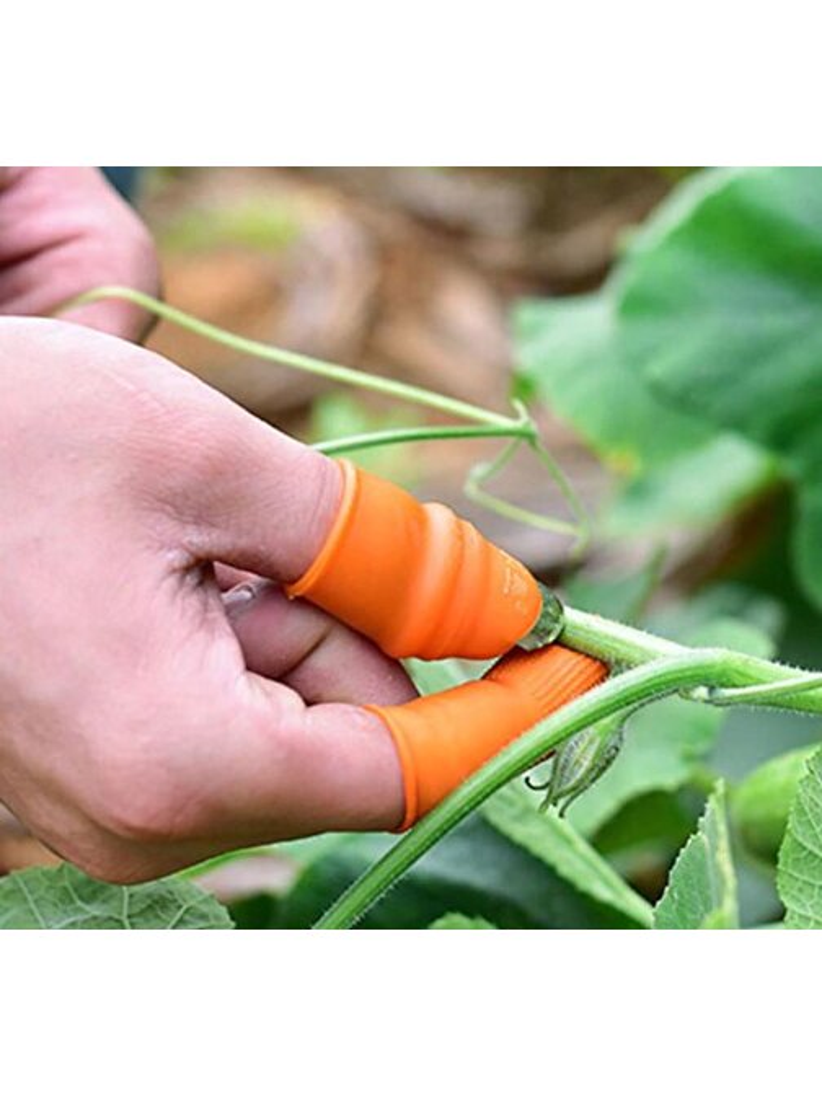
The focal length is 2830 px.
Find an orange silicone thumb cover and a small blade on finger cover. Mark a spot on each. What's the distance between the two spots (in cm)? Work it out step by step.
Orange silicone thumb cover: pixel (416, 578), depth: about 49.5 cm
Small blade on finger cover: pixel (545, 622), depth: about 52.1 cm
Difference across the image: about 2.5 cm
Depth difference = 52.1 - 49.5 = 2.6 cm
Straight-line distance = sqrt(difference across the image^2 + depth difference^2) = sqrt(2.5^2 + 2.6^2) = 3.6 cm
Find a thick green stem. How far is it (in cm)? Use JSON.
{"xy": [521, 762], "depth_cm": 50.3}
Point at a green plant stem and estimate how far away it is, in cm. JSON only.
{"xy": [388, 388], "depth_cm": 62.5}
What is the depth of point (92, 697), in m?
0.477
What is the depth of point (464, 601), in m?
0.501
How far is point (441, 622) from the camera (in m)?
0.500
